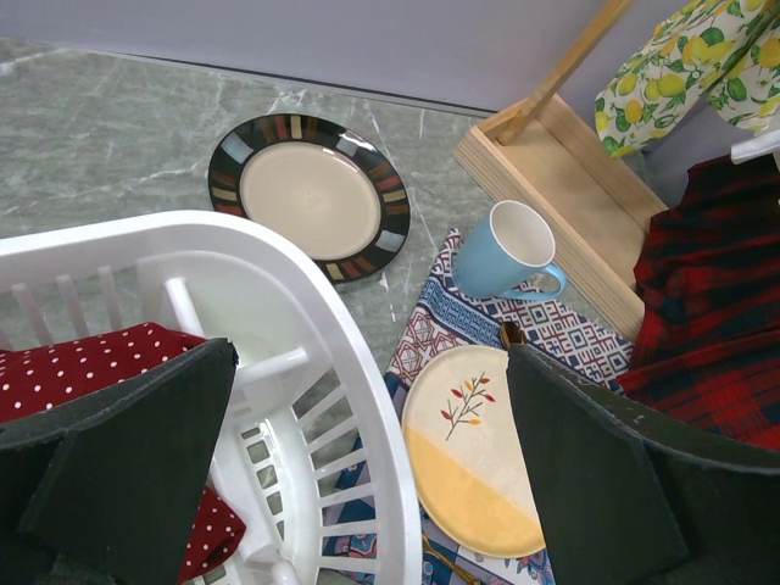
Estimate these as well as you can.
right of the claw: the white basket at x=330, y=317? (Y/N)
N
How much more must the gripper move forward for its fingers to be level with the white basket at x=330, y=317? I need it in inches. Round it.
~4 inches
